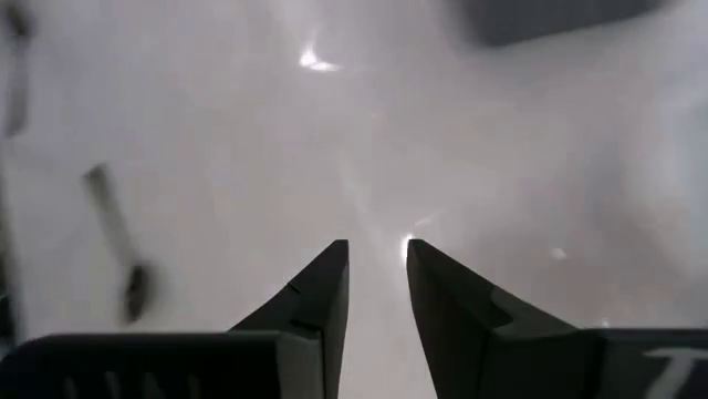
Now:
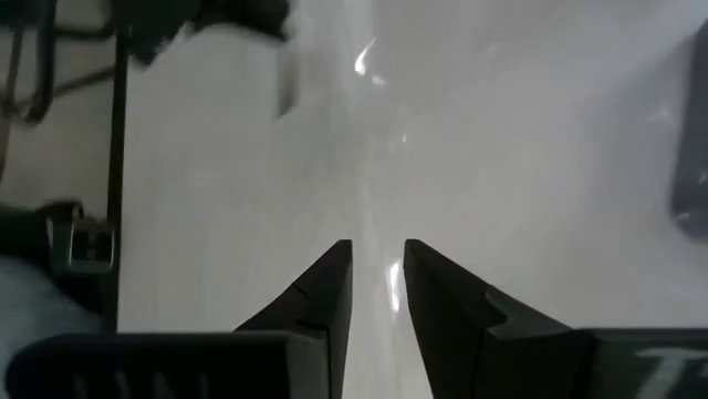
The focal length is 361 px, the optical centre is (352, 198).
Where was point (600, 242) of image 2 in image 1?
[387, 97]
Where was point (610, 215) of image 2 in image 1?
[390, 68]
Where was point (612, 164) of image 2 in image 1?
[382, 20]
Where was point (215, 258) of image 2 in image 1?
[84, 259]
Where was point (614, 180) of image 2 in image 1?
[387, 33]
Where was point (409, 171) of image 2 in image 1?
[218, 106]
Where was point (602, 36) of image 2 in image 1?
out of view
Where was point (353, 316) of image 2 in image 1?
[200, 262]
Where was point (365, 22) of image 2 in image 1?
out of view
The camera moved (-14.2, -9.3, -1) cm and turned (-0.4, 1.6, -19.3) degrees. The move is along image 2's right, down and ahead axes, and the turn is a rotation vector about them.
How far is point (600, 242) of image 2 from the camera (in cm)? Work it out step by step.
Match in image 1: (387, 97)
Lens distortion: small
With the camera's turn undone = (387, 97) rotated by (0.4, -1.6, 19.3) degrees = (409, 110)
Shift in x = 409 - 600 = -191 px
Pixels from centre = 409 - 352 = 57 px
Depth = (focal length * move right - pixels from centre * move ahead) / shift = (361 * (-14.2) - 57 * (-1)) / (-191) = (-5126.2 - (-57)) / (-191) = -5069.2 / (-191) = 26.5 cm
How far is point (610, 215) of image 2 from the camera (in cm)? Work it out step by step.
Match in image 1: (390, 68)
Lens distortion: small
With the camera's turn undone = (390, 68) rotated by (0.4, -1.6, 19.3) degrees = (421, 84)
Shift in x = 421 - 610 = -189 px
Pixels from centre = 421 - 352 = 69 px
Depth = (focal length * move right - pixels from centre * move ahead) / shift = (361 * (-14.2) - 69 * (-1)) / (-189) = (-5126.2 - (-69)) / (-189) = -5057.2 / (-189) = 26.8 cm
